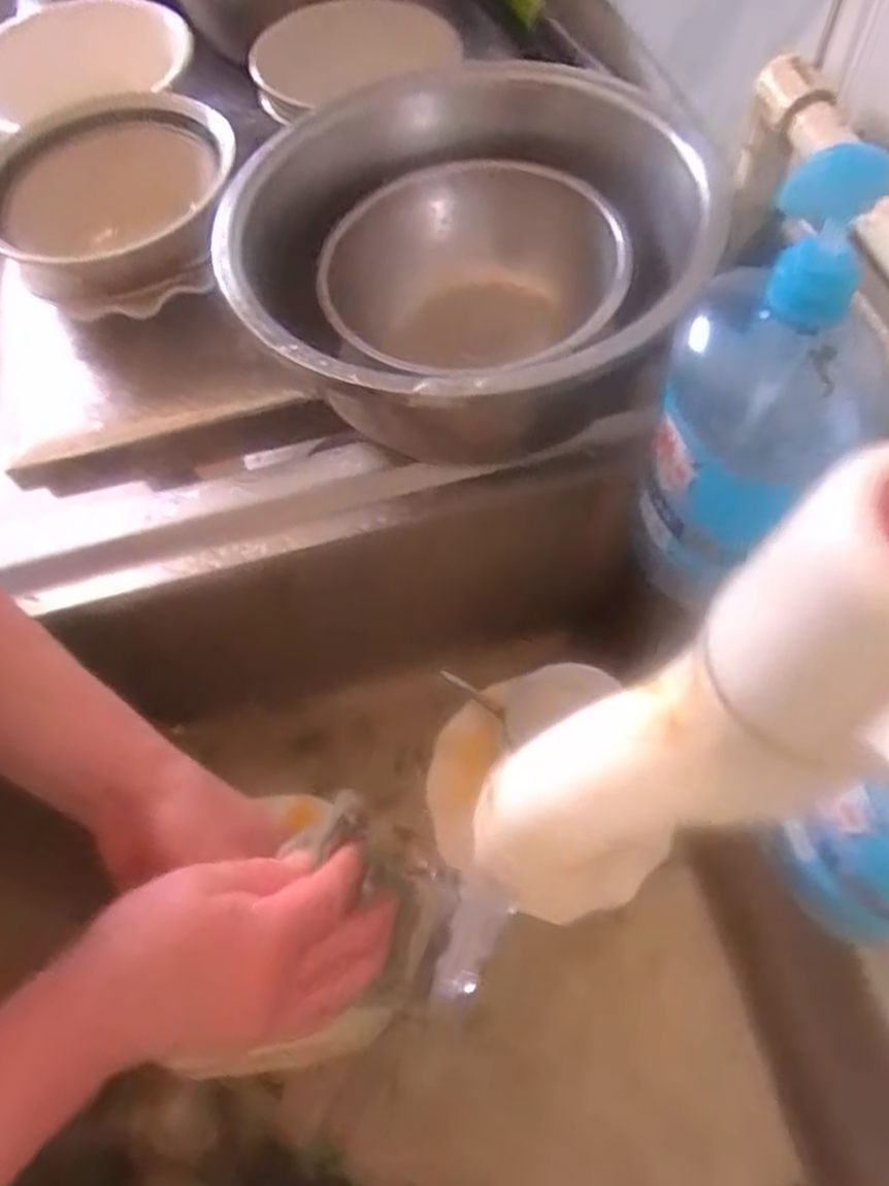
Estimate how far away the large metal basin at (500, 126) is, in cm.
57.5
